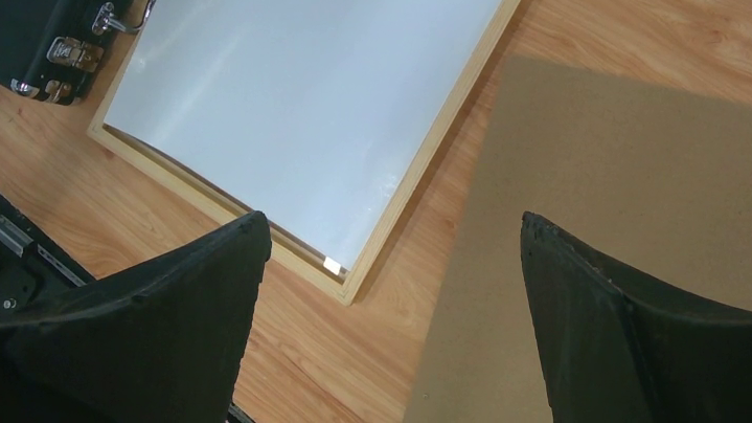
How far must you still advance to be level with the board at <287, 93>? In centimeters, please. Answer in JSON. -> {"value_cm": 26}
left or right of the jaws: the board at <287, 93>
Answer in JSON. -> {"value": "left"}
